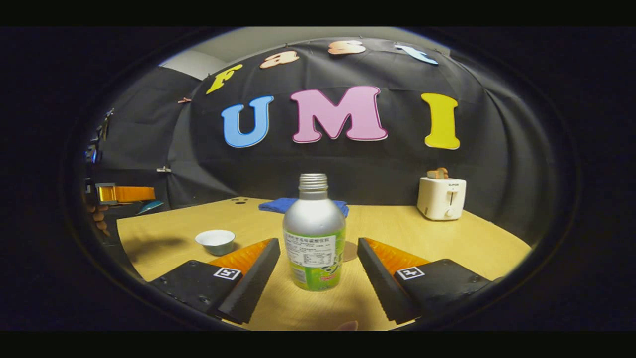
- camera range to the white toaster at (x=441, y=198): 340 millimetres.
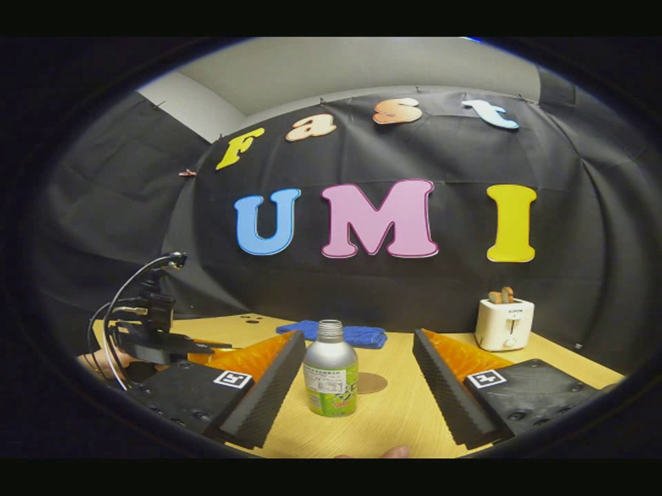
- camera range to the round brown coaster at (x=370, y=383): 307 millimetres.
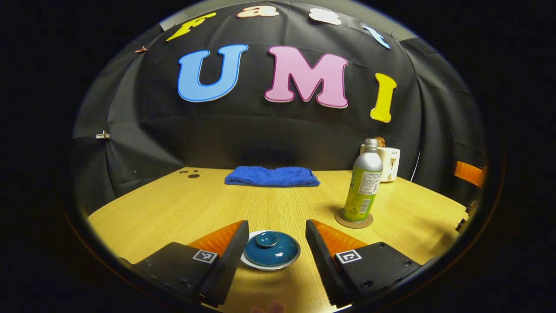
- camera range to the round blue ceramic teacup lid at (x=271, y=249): 128 millimetres.
